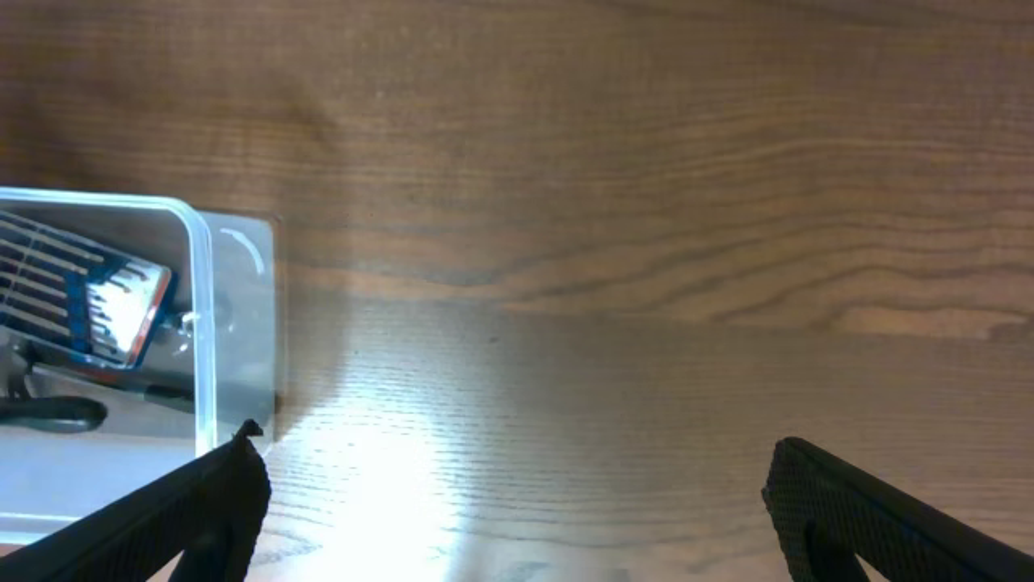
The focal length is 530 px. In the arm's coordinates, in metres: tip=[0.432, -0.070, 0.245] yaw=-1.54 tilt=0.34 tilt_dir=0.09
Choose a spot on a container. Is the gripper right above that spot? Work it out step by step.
Container: pixel (94, 461)
Where the gripper would land: (522, 308)
Offset right in the image ≈ -0.309 m
Offset up in the image ≈ -0.116 m
Image right, in the arm's axes = (cos(yaw), sin(yaw)) = (cos(-1.54), sin(-1.54)) = (0.031, -1.000)
Image up, in the arm's axes = (-sin(yaw), cos(yaw)) = (1.000, 0.031)
Move = offset right * image right + offset up * image up = -0.309 * (0.031, -1.000) + (-0.116) * (1.000, 0.031) = (-0.126, 0.305) m
Target = tip + move = (0.432, -0.070) + (-0.126, 0.305) = (0.306, 0.235) m
Distance to move = sqrt((-0.126)^2 + 0.305^2) = 0.330 m
Lined up (within 0.02 m)? 0.330 >= 0.02, so no
